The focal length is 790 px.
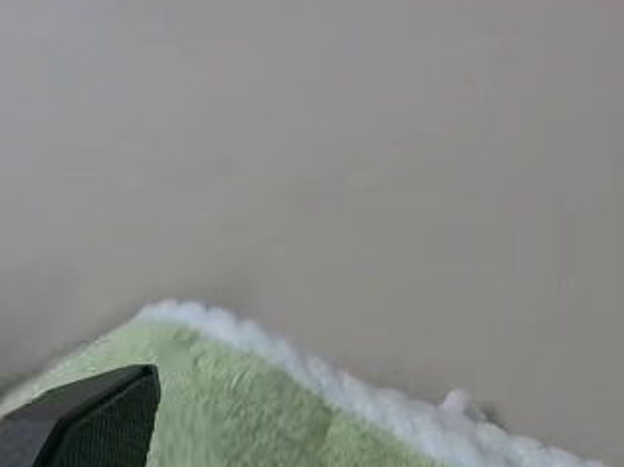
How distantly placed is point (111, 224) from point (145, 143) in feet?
0.174

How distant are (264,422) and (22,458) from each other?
0.119 metres

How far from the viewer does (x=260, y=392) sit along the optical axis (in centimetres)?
19.0

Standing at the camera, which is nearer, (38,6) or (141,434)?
(141,434)

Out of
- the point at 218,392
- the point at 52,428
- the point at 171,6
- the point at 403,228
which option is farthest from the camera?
the point at 171,6

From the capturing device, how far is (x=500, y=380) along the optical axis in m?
0.207

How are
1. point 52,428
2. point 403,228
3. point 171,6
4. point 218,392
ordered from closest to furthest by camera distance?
point 52,428 → point 218,392 → point 403,228 → point 171,6

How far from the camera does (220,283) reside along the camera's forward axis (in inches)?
9.88

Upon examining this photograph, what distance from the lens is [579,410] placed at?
0.195 meters

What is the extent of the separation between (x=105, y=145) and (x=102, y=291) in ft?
0.303

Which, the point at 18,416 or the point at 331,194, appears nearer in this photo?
the point at 18,416

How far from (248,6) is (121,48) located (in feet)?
0.232

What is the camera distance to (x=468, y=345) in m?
0.220

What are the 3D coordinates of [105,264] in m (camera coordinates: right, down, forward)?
(-0.069, 0.011, 0.267)

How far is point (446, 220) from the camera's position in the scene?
26.9 centimetres

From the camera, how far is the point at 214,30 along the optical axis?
1.329 feet

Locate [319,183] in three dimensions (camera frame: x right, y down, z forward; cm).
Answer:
(0.3, -1.8, 29.3)

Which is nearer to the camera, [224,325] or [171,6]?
[224,325]

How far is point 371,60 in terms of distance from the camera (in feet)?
1.190

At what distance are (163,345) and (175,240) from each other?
6.9 cm

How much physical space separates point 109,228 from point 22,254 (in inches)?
1.22

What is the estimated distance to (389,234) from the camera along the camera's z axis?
0.266 m

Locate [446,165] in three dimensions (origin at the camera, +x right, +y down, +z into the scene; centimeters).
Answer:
(5.0, -2.5, 29.4)
